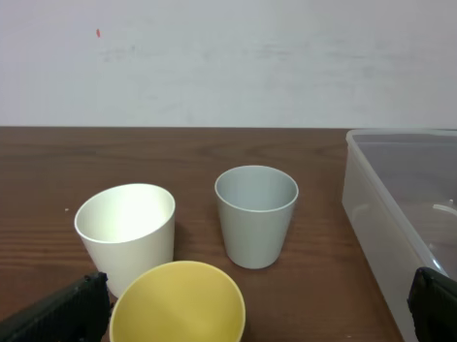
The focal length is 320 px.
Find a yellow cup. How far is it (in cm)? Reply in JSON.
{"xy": [179, 310], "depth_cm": 22.6}
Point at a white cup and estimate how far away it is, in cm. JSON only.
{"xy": [125, 218], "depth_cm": 29.3}
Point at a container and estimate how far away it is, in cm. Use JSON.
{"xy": [441, 187], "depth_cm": 41.2}
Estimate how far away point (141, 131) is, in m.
0.581
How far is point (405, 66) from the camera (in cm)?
55.2
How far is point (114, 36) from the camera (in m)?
0.503
